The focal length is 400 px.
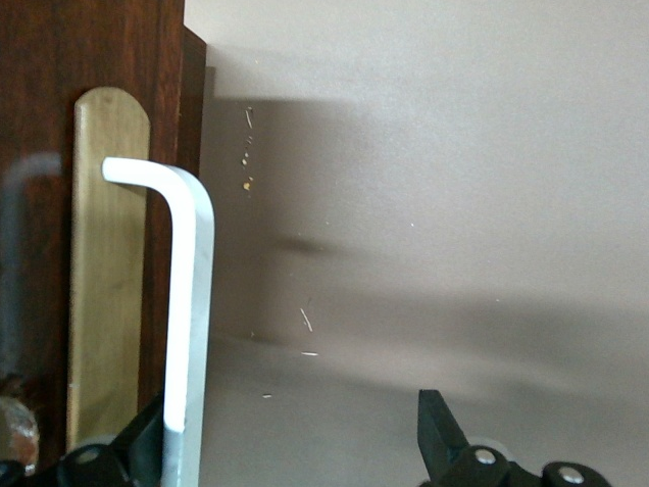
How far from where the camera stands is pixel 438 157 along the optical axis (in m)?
0.24

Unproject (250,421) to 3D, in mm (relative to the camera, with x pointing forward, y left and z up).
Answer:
(289, 55, -131)

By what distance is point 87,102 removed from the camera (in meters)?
0.12

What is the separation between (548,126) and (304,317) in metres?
0.19

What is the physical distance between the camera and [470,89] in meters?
0.23

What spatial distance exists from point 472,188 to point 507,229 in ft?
0.10

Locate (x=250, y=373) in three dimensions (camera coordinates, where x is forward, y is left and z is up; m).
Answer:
(0.286, 0.054, -0.094)

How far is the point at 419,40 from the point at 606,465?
27.7cm

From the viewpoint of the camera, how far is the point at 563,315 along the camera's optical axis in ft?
0.76

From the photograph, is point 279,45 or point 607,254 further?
point 279,45

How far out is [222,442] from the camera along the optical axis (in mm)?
297

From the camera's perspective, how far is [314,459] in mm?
279

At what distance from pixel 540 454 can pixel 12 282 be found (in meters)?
0.28

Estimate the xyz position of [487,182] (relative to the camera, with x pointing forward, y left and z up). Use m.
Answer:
(0.235, -0.097, 0.036)

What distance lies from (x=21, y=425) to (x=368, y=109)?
0.22 meters

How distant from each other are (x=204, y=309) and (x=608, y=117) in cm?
23.3

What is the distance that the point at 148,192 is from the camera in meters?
0.16

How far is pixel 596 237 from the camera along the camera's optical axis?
222 millimetres

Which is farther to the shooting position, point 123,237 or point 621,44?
point 621,44

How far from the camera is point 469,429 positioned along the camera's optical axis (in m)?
0.25

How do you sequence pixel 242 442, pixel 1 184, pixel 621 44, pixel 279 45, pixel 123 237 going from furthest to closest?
pixel 242 442 > pixel 279 45 > pixel 621 44 > pixel 123 237 > pixel 1 184

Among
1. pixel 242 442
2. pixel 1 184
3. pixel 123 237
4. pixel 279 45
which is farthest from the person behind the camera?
pixel 242 442

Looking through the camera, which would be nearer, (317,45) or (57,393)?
(57,393)
